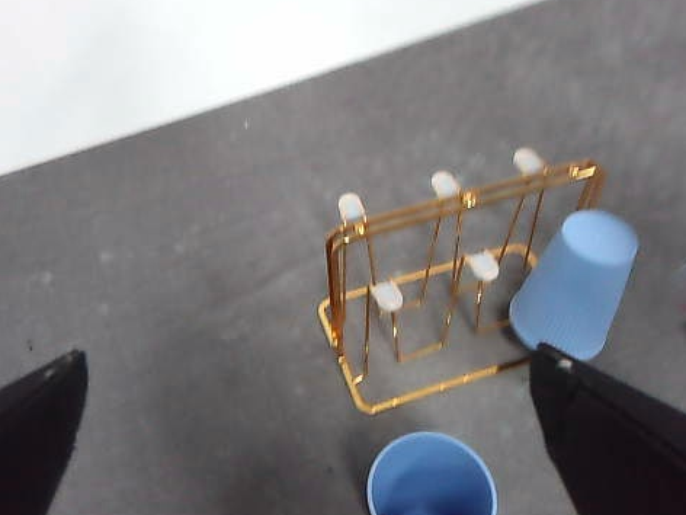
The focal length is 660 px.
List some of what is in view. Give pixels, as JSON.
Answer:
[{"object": "rack", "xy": [459, 278]}]

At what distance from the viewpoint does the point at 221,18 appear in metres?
0.781

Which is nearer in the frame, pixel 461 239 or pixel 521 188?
pixel 521 188

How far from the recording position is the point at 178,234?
0.748m

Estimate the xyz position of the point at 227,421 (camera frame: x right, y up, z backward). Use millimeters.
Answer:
(-104, -148, -597)

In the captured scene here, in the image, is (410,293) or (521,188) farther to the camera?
(410,293)

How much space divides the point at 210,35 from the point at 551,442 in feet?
2.493

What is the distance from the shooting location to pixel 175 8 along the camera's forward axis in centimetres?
74.9

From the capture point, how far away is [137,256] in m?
0.728

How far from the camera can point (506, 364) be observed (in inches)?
24.69

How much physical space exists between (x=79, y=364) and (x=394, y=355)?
527mm

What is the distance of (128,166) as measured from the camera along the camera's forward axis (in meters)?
0.825

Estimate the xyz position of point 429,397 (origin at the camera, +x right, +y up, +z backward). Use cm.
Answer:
(7.8, -12.7, -60.7)

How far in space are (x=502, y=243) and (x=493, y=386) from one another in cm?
17.8

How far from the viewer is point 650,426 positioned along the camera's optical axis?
9.9 centimetres

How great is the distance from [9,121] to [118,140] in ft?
0.441

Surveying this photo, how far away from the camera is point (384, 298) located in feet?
1.634

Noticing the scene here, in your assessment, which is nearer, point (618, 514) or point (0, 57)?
point (618, 514)
